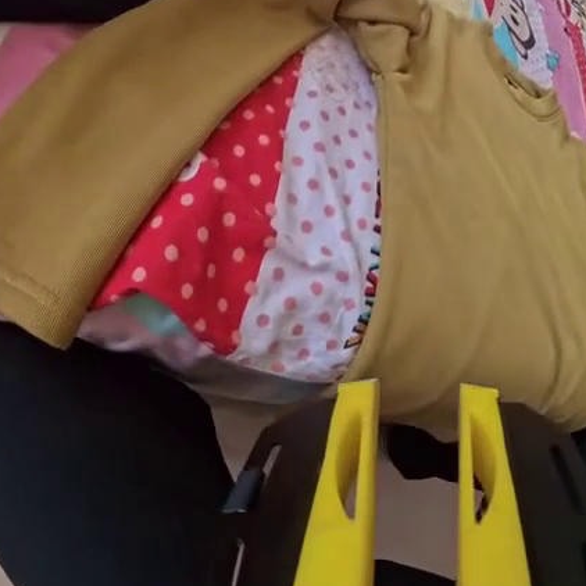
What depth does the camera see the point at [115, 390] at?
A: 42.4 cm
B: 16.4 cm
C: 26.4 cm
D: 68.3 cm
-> C
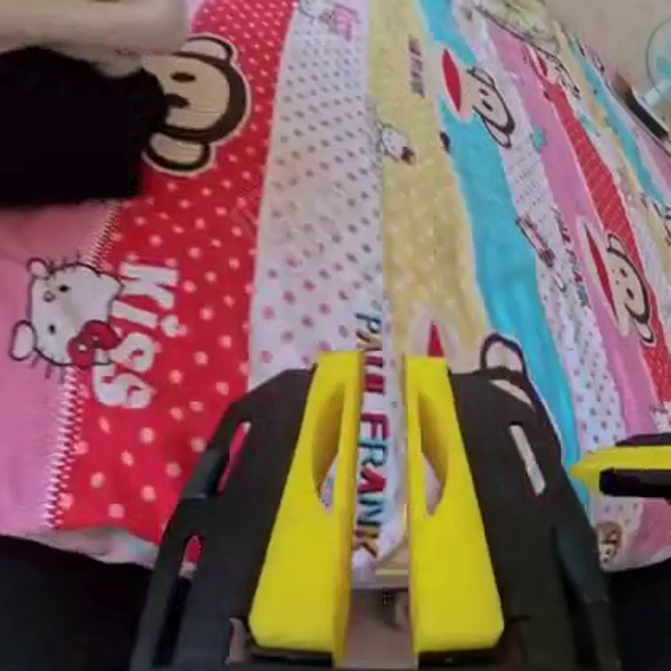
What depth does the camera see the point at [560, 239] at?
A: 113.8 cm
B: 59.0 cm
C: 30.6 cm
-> B
